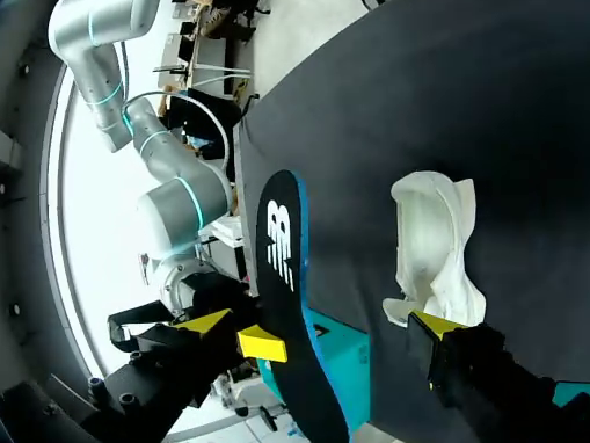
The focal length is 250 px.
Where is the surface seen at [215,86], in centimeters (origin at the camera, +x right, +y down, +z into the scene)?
(-123.1, -197.3, 309.7)

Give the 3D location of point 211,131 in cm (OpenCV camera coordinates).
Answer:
(-80.3, -83.7, 211.4)

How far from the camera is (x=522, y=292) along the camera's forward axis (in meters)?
0.206

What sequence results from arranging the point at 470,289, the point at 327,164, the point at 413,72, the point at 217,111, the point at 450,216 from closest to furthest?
the point at 450,216
the point at 470,289
the point at 413,72
the point at 327,164
the point at 217,111

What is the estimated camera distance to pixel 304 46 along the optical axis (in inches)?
68.24

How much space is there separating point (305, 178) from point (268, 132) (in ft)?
0.802

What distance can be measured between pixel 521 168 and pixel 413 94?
199 millimetres

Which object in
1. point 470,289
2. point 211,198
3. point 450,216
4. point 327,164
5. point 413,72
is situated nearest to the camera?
point 450,216

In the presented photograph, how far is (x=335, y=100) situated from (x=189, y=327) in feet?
1.616

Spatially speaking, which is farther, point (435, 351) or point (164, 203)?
point (164, 203)

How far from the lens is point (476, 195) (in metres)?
0.258

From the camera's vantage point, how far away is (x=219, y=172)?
42.3cm

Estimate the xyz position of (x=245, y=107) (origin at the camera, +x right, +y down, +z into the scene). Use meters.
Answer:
(-0.594, -1.291, 2.546)

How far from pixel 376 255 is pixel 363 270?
49mm

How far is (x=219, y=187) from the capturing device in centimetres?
41.3

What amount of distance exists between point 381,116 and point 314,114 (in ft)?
0.642

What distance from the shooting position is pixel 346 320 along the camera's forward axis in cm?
52.2

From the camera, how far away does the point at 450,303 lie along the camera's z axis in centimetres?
22.6

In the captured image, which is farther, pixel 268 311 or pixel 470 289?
pixel 470 289

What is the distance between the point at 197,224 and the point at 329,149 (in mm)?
302

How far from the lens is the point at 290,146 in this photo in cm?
62.7

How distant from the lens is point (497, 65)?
0.186 metres
